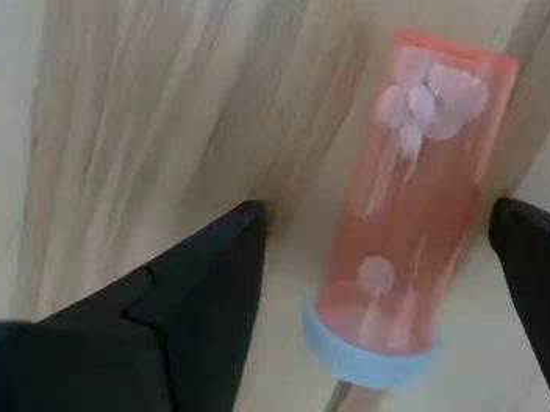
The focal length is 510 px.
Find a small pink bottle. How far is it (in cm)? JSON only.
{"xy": [447, 85], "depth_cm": 9.1}
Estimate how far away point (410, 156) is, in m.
0.095
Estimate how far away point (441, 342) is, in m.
0.108
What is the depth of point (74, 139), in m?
0.100
